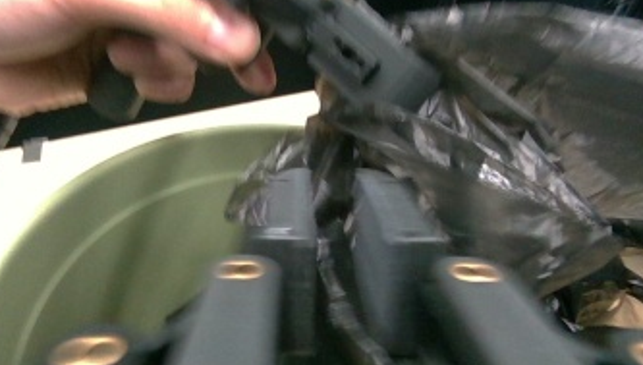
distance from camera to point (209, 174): 22.9 centimetres
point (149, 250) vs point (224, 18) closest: point (224, 18)
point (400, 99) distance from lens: 11.5 centimetres
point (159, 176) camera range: 21.0 centimetres
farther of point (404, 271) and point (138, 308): point (138, 308)
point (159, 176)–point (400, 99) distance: 14.3 centimetres
